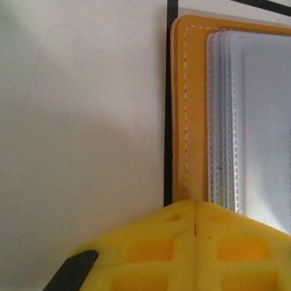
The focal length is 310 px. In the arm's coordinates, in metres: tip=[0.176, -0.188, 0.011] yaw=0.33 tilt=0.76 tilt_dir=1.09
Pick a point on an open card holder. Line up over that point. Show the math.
Open card holder: pixel (188, 110)
Spot straight below the gripper: (181, 213)
Error right in the picture ≈ -0.002 m
Error up in the picture ≈ 0.032 m
Picture right, in the arm's axes = (cos(yaw), sin(yaw)) = (cos(0.33), sin(0.33)) = (0.946, 0.324)
Picture up, in the arm's axes = (-sin(yaw), cos(yaw)) = (-0.324, 0.946)
Move = error right × picture right + error up × picture up = -0.002 × (0.946, 0.324) + 0.032 × (-0.324, 0.946) = (-0.012, 0.030) m
New position = tip + move = (0.176, -0.188) + (-0.012, 0.030) = (0.164, -0.158) m
Distance to move = √((-0.012)² + 0.030²) = 0.032 m
Lined up before moving (within 0.02 m)? 0.032 ≥ 0.02, so no
